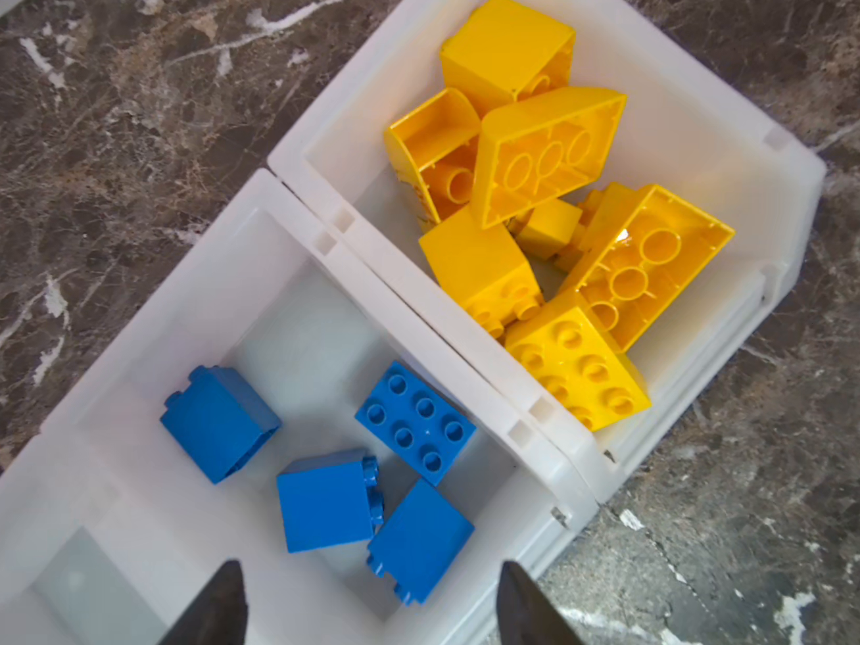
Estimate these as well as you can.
The blue lego @ (219, 418) is the target; the vertical direction the blue brick @ (416, 546) needs to travel in the image is up.
Considering only the image's vertical axis, the way the blue brick @ (416, 546) lies from the yellow brick @ (565, 349) is down.
The blue lego @ (219, 418) sits, compared with the blue brick @ (416, 546), to the left in the photo.
The blue lego @ (219, 418), compared to the yellow brick @ (565, 349), appears on the left side in the image.
